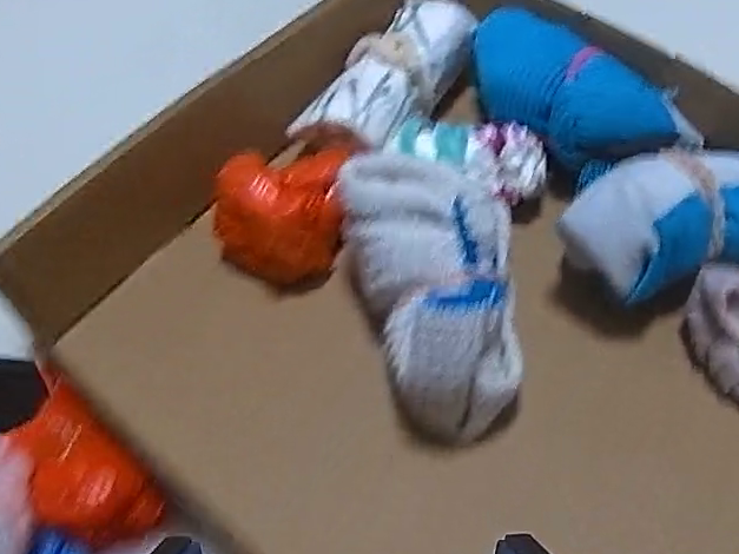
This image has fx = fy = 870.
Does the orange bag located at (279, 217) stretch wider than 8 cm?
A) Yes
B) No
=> B
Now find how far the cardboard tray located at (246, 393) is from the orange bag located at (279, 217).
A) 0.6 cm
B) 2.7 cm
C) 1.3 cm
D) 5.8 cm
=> D
